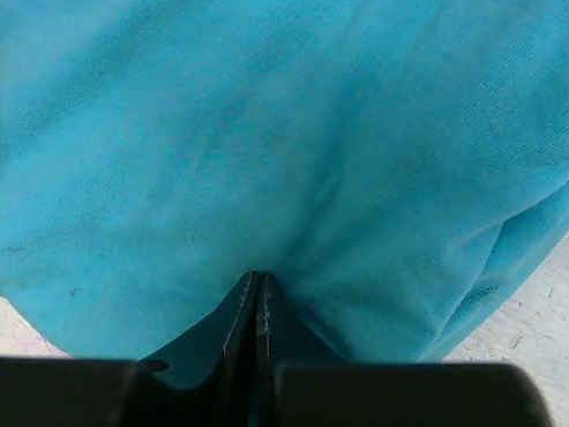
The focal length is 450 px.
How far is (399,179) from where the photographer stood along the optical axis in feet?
0.384

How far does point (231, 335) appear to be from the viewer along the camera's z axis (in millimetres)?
93

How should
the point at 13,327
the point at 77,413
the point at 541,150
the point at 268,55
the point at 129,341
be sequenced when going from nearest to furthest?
the point at 77,413, the point at 541,150, the point at 268,55, the point at 129,341, the point at 13,327

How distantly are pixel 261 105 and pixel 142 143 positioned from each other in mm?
38

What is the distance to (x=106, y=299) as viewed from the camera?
0.149 metres

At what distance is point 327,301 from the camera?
126 mm

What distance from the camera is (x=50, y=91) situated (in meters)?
0.133

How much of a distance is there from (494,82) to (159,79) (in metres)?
0.089

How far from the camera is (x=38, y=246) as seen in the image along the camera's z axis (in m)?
0.146

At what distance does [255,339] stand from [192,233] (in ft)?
0.171

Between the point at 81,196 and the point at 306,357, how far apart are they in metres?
0.095

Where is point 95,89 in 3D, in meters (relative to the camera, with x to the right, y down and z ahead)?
(-0.056, -0.037, 0.134)

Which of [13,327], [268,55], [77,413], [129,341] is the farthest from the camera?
[13,327]

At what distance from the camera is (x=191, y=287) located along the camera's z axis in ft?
0.469

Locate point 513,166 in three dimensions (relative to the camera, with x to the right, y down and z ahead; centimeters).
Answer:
(5.4, -1.1, 10.8)

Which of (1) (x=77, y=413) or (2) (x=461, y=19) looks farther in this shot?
(2) (x=461, y=19)

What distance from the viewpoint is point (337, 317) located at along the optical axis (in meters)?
0.125

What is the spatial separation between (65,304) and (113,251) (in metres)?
0.028

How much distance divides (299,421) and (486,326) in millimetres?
133

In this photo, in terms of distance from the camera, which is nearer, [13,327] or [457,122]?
[457,122]

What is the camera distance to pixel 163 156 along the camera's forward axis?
5.34 inches

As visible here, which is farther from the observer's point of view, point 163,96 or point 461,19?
point 163,96

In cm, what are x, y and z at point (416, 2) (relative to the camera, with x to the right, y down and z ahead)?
(3.3, -5.3, 11.5)
